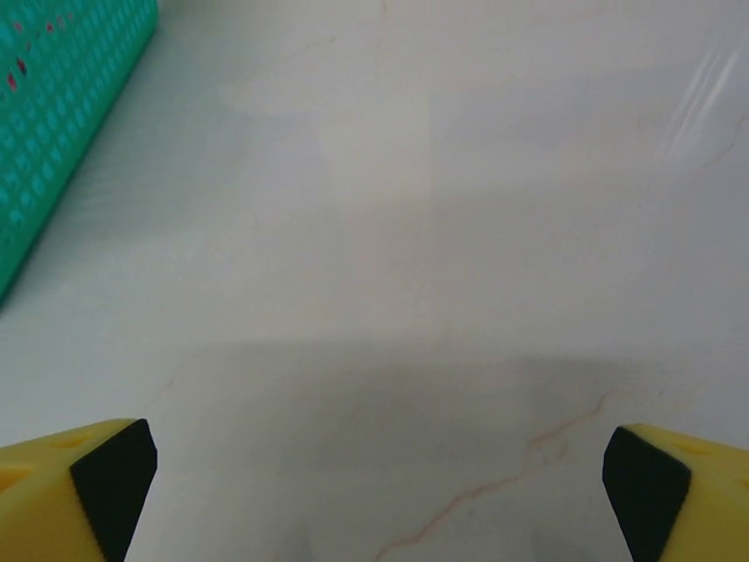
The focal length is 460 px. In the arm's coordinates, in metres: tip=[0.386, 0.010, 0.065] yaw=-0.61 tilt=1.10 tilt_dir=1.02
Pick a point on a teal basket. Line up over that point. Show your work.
Teal basket: at (71, 52)
Where the gripper would land: (397, 499)
Error right in the picture: about -0.160 m
Error up in the picture: about 0.203 m
Picture right, in the arm's axes = (cos(yaw), sin(yaw)) = (cos(-0.61), sin(-0.61)) = (0.820, -0.573)
Picture up, in the arm's axes = (-sin(yaw), cos(yaw)) = (0.573, 0.820)
Move = error right * picture right + error up * picture up = -0.160 * (0.820, -0.573) + 0.203 * (0.573, 0.820) = (-0.015, 0.258) m
New position = tip + move = (0.386, 0.010) + (-0.015, 0.258) = (0.371, 0.268) m
Distance to move = sqrt((-0.015)^2 + 0.258^2) = 0.258 m
Lined up to begin with (within 0.02 m)? 0.258 >= 0.02, so no
